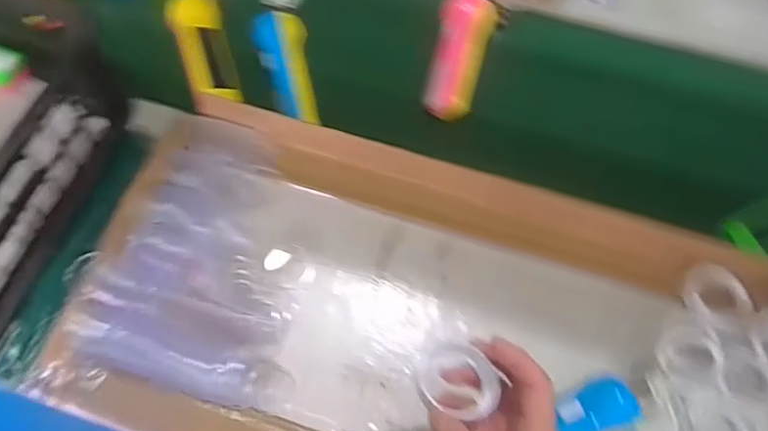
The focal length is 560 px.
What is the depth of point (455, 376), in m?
0.374
